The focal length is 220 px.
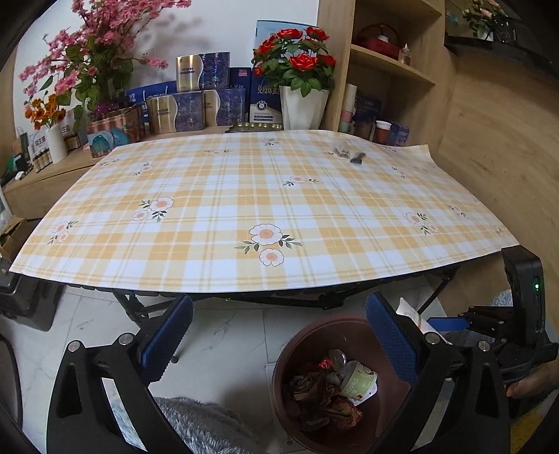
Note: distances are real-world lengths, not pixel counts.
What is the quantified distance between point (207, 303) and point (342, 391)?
0.543 metres

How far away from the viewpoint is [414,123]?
0.721 metres

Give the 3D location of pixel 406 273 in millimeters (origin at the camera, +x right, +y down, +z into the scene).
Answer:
(160, 51, 229)

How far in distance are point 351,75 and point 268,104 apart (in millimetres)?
444

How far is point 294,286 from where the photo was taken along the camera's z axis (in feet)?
0.679

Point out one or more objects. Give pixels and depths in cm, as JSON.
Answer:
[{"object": "plaid tablecloth", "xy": [245, 196], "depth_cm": 32.6}, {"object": "can", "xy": [335, 358], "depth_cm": 38.3}, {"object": "paper cup", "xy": [360, 381], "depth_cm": 31.5}, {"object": "small dark scrap", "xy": [353, 157], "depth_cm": 51.8}]

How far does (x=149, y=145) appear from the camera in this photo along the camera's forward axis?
516 mm

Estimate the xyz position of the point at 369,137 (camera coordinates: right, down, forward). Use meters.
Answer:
(0.374, -0.388, 0.760)

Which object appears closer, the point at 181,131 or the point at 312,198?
the point at 312,198

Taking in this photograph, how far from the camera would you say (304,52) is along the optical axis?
0.537 metres

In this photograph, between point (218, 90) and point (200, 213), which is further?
point (218, 90)

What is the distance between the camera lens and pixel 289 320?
2.239 feet

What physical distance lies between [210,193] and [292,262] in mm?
180

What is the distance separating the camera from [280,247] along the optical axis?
0.812ft

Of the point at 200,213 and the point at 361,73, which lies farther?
the point at 361,73

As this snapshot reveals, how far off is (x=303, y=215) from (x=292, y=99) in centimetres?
51.6

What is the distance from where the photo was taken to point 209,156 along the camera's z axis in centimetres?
45.0

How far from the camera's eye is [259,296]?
20.7cm
